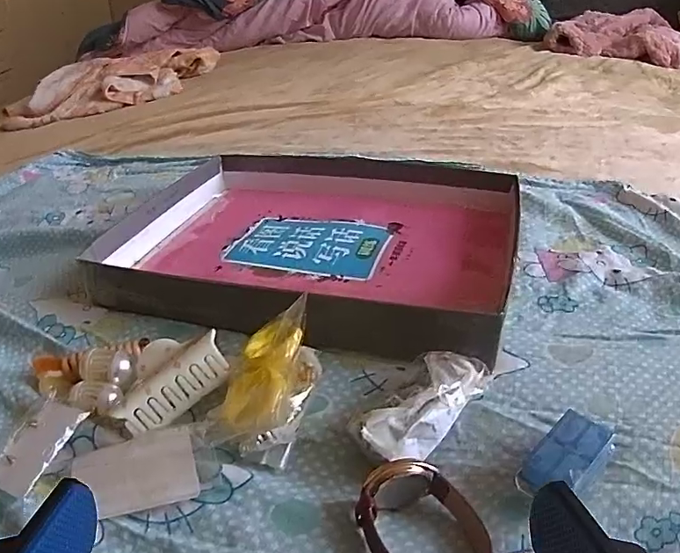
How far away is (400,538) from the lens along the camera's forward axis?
8.72 inches

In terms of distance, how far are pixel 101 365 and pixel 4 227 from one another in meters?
0.359

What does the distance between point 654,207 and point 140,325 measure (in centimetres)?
47.8

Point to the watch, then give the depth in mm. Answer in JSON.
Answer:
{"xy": [428, 534], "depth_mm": 223}

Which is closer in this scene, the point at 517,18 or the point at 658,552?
the point at 658,552

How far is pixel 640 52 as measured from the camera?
125.4 cm

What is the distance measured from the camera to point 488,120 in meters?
0.734

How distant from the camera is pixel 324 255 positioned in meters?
0.417

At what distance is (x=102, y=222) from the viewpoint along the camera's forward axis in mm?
508

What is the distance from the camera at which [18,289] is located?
1.383 ft

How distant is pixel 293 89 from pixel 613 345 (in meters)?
0.806

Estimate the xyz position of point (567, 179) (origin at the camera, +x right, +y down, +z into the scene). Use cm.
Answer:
(25.3, -11.2, 55.7)

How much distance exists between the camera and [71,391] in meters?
0.284

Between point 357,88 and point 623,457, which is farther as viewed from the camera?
point 357,88

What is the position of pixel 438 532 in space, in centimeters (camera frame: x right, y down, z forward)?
(4.7, 11.6, 22.4)

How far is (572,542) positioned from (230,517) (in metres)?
0.182

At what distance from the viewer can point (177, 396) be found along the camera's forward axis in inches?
10.82

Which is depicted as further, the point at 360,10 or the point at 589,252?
the point at 360,10
